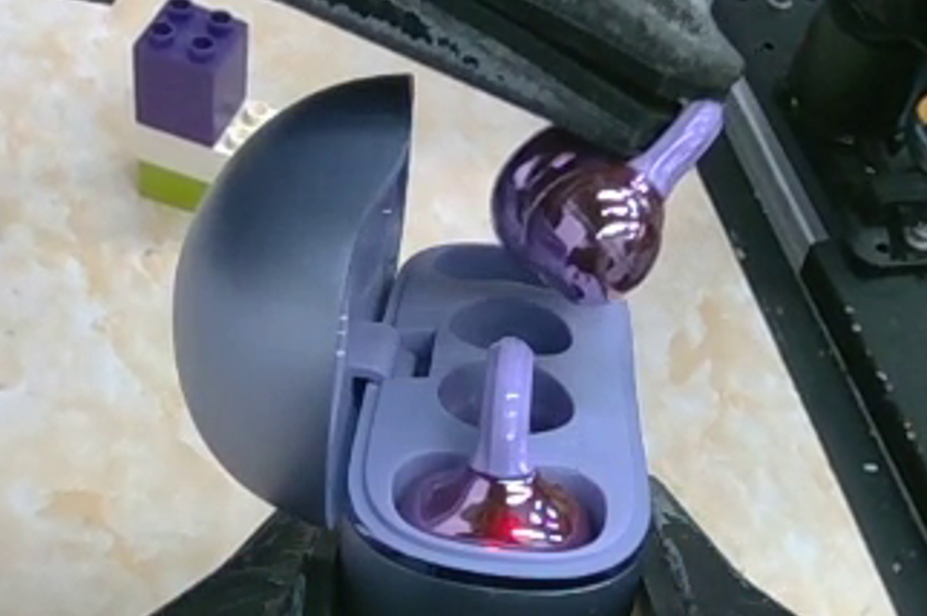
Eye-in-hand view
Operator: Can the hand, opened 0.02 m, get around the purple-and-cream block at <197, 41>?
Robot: no
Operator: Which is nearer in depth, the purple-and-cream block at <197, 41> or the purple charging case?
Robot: purple charging case
